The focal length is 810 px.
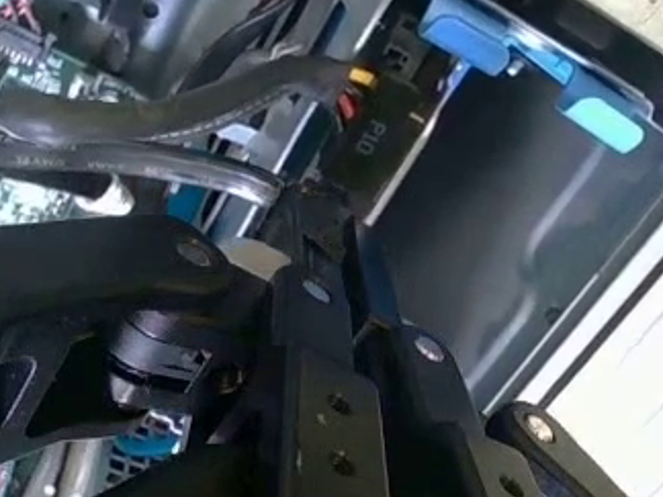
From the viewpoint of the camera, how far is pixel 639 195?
174 millimetres

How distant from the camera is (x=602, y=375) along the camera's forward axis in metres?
0.40

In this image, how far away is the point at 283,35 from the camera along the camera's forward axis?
0.688ft

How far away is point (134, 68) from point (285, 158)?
0.462ft

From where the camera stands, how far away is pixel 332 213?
151 millimetres

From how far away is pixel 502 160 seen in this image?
23.3cm

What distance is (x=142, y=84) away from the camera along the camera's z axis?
11.43 inches

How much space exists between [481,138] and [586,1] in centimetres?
11.4

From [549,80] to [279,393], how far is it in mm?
166

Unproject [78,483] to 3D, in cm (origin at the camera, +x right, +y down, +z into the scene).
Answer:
(-7.8, 7.3, 24.5)

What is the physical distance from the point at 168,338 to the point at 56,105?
5.6 cm

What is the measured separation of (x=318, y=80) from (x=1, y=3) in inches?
6.33

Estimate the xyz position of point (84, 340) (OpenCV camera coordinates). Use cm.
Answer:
(-3.1, 1.2, 10.1)

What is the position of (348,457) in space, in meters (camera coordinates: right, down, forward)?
(0.002, 0.022, 0.083)

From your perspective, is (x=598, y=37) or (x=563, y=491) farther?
(x=598, y=37)

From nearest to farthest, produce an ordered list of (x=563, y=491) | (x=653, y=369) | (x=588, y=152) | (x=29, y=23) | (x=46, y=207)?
(x=563, y=491)
(x=588, y=152)
(x=29, y=23)
(x=46, y=207)
(x=653, y=369)

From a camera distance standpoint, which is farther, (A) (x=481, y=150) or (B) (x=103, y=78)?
(B) (x=103, y=78)

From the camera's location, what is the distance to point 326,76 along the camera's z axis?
149 mm

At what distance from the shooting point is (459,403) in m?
0.11

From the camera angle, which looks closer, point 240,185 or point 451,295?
point 240,185

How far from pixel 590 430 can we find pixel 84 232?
366 mm

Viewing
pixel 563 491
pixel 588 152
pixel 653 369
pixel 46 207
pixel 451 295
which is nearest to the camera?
pixel 563 491

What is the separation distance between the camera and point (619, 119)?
153 millimetres
